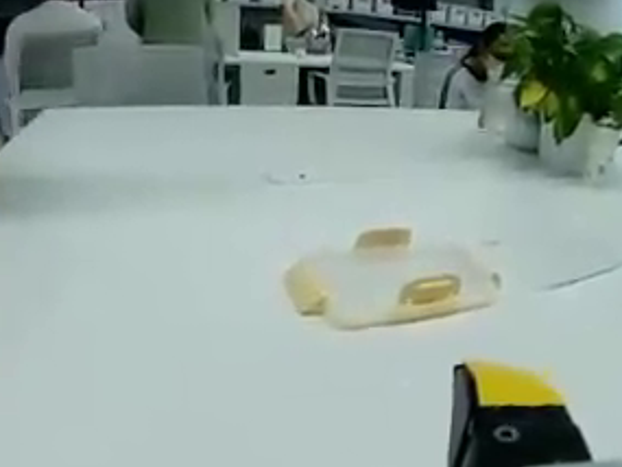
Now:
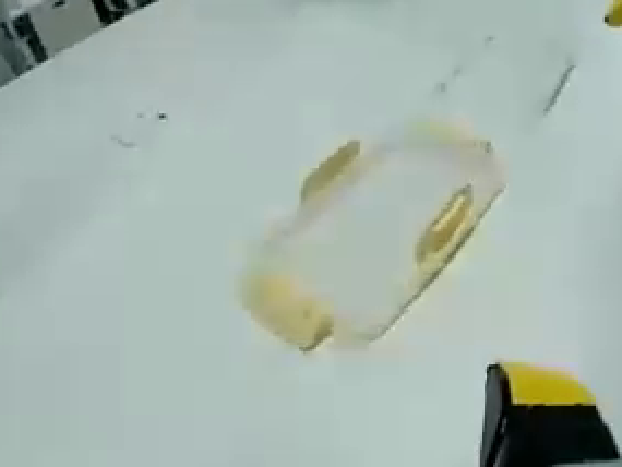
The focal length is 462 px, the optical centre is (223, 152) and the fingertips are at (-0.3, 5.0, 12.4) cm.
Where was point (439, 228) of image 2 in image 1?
[421, 288]
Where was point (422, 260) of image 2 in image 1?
[403, 302]
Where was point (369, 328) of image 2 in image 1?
[349, 321]
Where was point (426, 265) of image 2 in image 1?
[406, 308]
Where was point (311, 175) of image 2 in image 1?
[366, 233]
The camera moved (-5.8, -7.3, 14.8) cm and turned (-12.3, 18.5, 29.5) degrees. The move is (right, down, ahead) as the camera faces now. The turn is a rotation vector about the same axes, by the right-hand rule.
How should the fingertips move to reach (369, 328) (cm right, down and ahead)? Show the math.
Same point in image 1: (349, 321)
Lens distortion: large, but it mostly cancels out here
Without the rotation = (349, 321) rotated by (12.3, -18.5, -29.5) degrees = (237, 173)
Shift in y = 173 − 328 = -155 px
Pixels from centre = 173 − 152 = 21 px
Depth = (focal length × move down − pixels from centre × move ahead) ÷ shift = (462 × (-7.3) − 21 × 14.8) ÷ (-155) = (-3372.6 − 310.8) ÷ (-155) = -3683.4 ÷ (-155) = 23.8 cm
Right of the camera ≈ 8.2 cm
Down from the camera ≈ 9.9 cm
From the fingertips = (right, down, depth) − fingertips = (8.2, 9.9, 23.8) − (-0.3, 5.0, 12.4) = (8.5, 4.9, 11.4) cm
If I closed now, would that point be between the fingertips? no
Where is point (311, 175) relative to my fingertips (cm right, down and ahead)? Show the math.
Same point in image 1: (366, 233)
Lens distortion: too large to triangulate
Estimated depth ≈ 30.8 cm
Right of the camera = (x − centre x) × depth ÷ focal length = (311 − 223) × 30.8 ÷ 462 = 5.9 cm
Down from the camera = (y − centre y) × depth ÷ focal length = (175 − 152) × 30.8 ÷ 462 = 1.5 cm
From the fingertips = (right, down, depth) − fingertips = (5.9, 1.5, 30.8) − (-0.3, 5.0, 12.4) = (6.2, -3.5, 18.4) cm
If I closed now, would that point be between the fingertips? no
